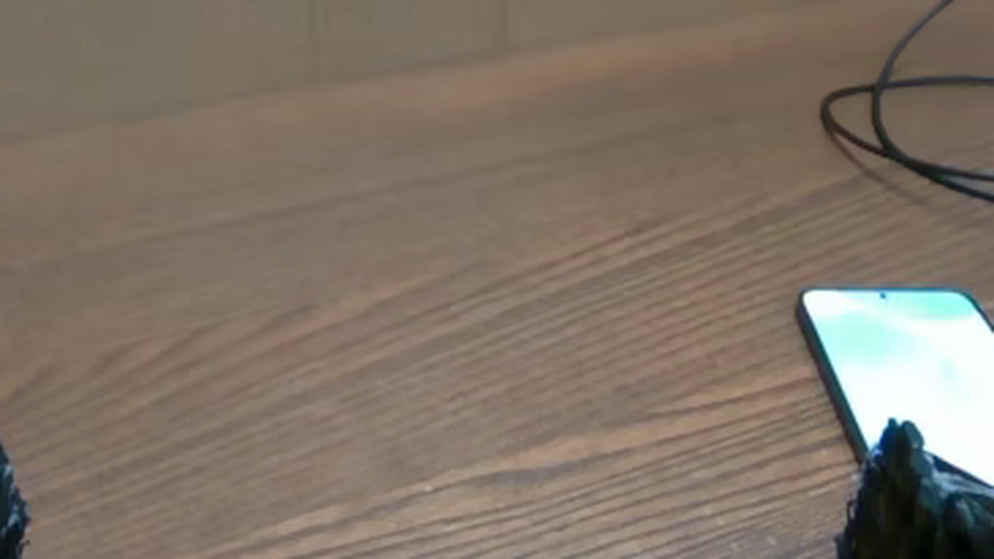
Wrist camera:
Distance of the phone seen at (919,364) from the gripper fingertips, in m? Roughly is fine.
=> It measures 0.32m.
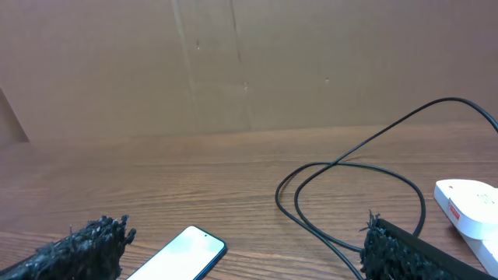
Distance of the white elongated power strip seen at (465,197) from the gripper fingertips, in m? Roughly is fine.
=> It measures 0.32m.
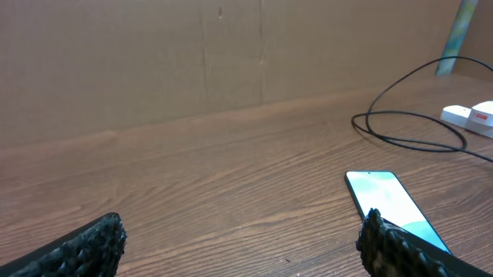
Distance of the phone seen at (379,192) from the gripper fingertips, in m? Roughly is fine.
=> It measures 0.32m.
